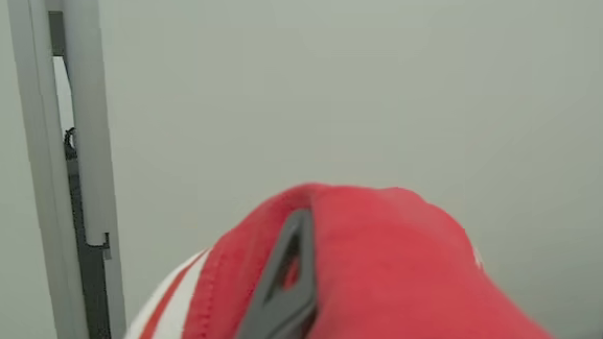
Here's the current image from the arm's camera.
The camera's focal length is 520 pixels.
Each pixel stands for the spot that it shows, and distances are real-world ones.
Operator: Estimate the distance that separates the point at <96, 265> and the point at <488, 65>.
Robot: 591 mm.
Operator: Along the viewing direction, how far away is the point at <47, 87>?
Robot: 524 mm.
Operator: Give the depth of the point at <96, 265> relative to the camera.
Robot: 584 mm.
